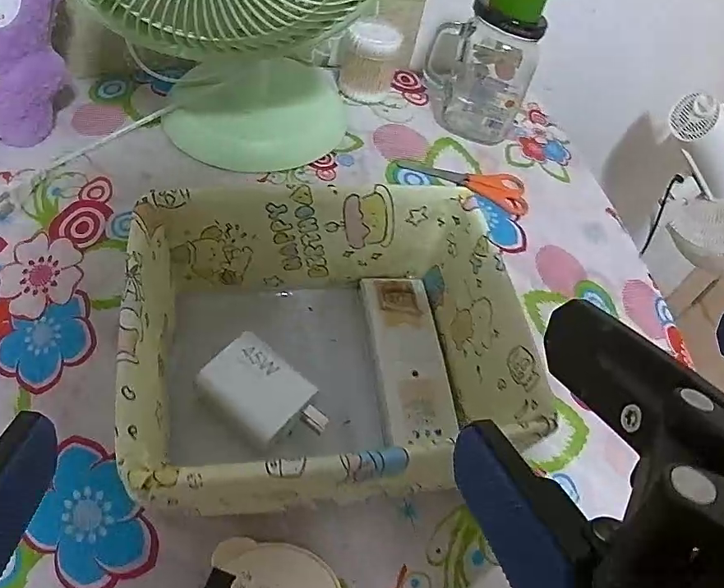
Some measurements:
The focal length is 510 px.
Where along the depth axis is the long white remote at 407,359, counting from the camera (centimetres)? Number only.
30.8

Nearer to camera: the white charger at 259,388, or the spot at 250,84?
white charger at 259,388

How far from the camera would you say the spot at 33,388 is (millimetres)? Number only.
266

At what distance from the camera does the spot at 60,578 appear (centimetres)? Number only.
21.1

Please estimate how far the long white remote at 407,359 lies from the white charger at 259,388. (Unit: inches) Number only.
3.7

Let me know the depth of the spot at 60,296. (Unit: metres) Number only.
0.307

